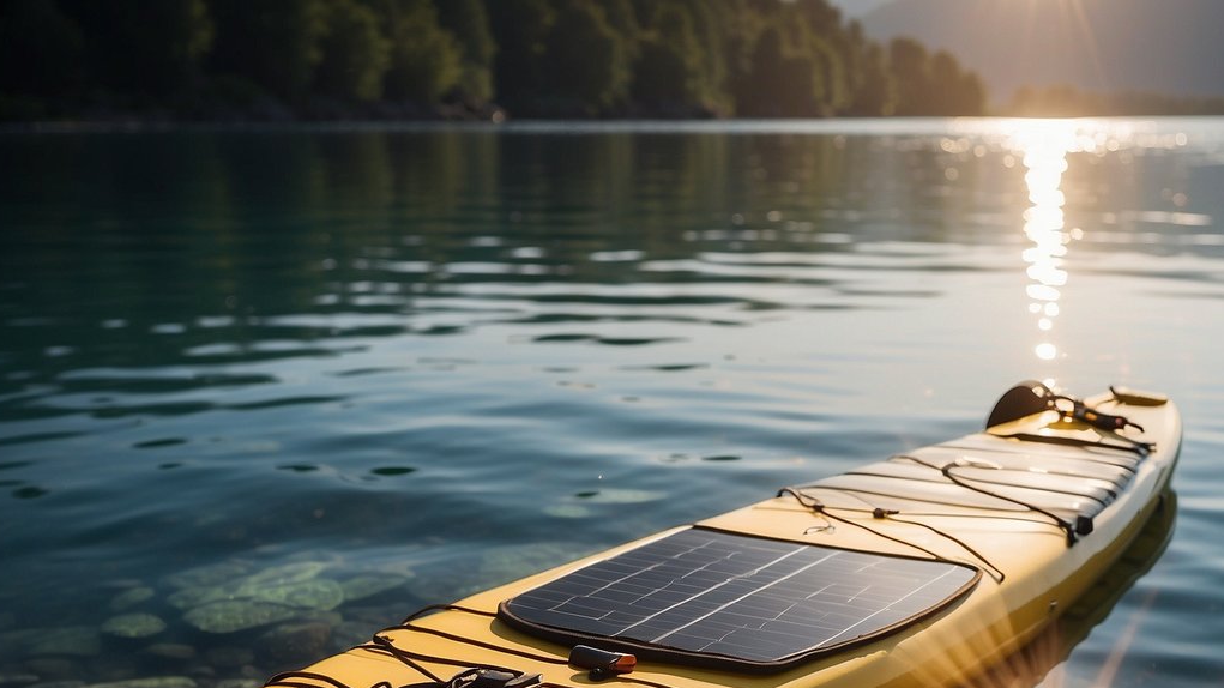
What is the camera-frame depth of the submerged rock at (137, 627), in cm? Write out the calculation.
Edge pixels: (101, 626), (165, 625)
Real size across the line of sight ≈ 34.2 cm
Size in the image = √((165 − 101)² + (626 − 625)²) = 64 px
Focal length ≈ 1320 px
Distance from the camera = focal length × real size / size in the image = 1320 × 34.2 / 64 = 705.4 cm
